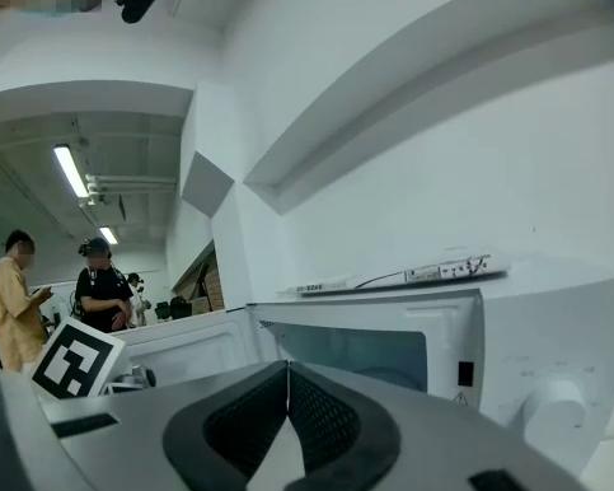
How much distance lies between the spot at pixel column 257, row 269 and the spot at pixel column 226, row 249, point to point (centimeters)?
26.3 cm

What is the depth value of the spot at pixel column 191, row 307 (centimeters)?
237.0 cm

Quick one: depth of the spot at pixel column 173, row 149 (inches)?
96.5 in

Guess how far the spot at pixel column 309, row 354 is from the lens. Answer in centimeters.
41.4 cm

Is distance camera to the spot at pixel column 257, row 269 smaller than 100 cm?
yes

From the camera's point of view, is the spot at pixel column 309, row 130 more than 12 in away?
yes

